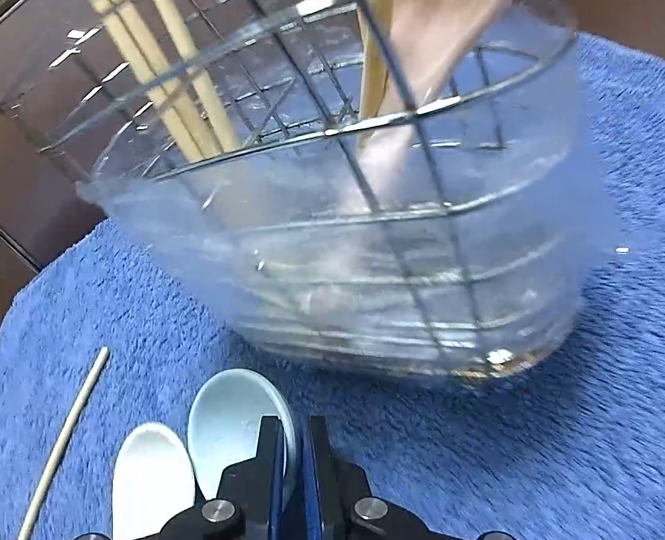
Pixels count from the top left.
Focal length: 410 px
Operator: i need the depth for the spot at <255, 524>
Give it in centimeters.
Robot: Estimated at 7.1 cm.
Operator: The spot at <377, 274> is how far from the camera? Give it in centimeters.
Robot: About 9.7 cm from the camera.
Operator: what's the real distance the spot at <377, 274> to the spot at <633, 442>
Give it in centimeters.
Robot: About 9.5 cm, straight-line.
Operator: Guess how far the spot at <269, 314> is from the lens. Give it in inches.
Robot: Approximately 5.1 in.
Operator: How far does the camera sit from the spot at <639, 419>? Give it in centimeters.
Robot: Looks like 9.6 cm.
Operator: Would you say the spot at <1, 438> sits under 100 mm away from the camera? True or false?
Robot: False
